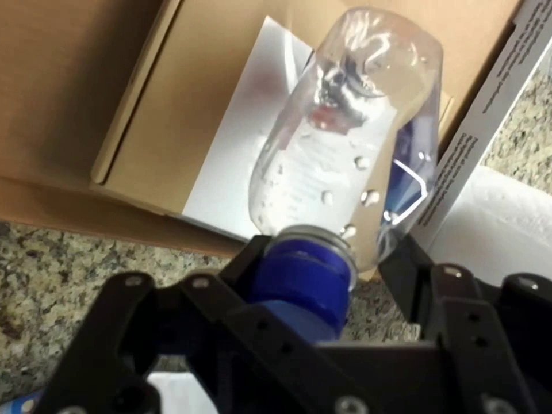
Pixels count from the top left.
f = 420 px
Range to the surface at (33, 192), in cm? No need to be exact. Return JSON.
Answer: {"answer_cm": 25}
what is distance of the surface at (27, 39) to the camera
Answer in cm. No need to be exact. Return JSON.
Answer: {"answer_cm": 23}
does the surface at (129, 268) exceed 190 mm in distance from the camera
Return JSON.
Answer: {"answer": true}
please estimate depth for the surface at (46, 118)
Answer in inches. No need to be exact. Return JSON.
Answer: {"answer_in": 10}
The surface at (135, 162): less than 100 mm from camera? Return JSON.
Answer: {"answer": false}
